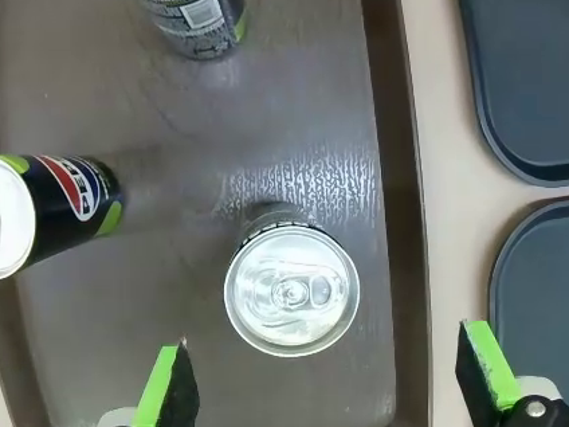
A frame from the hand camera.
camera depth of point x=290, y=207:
0.299 m
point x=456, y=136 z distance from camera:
0.303 m
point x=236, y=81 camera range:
0.289 m
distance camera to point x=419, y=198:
0.279 m
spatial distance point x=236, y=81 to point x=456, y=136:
0.147 m
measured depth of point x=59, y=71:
0.283 m
